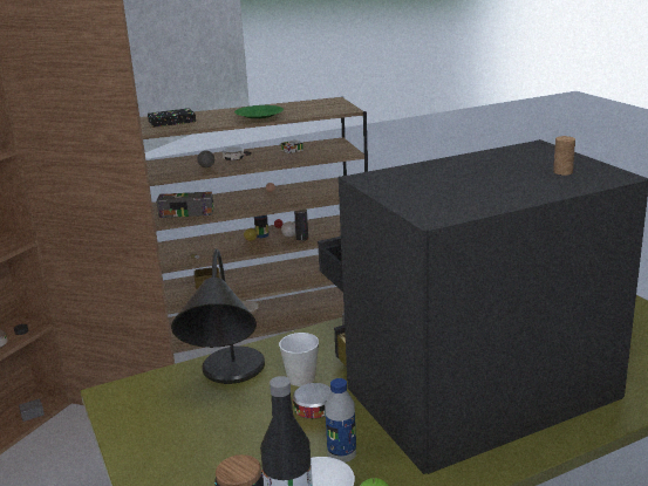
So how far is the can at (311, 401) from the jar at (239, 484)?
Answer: 35 centimeters
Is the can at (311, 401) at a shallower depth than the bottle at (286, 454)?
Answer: no
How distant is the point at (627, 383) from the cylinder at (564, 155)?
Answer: 55 centimeters
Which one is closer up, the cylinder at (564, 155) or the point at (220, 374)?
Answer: the cylinder at (564, 155)
